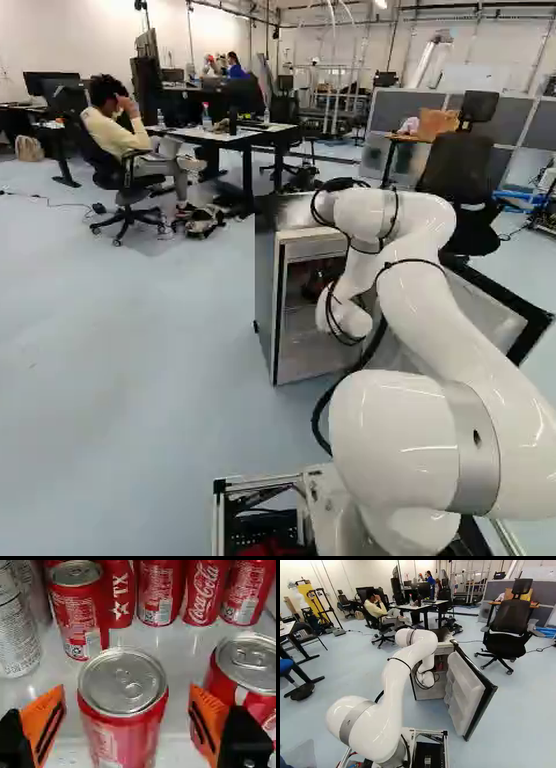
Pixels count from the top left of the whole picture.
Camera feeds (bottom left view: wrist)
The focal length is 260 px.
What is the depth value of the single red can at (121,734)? Maybe 14.9 centimetres.
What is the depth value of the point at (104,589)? Maybe 26.7 centimetres.
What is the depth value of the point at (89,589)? Maybe 24.5 centimetres.
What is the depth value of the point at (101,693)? Maybe 14.7 centimetres.
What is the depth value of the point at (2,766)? Maybe 11.6 centimetres.
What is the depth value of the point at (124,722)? Maybe 14.1 centimetres.
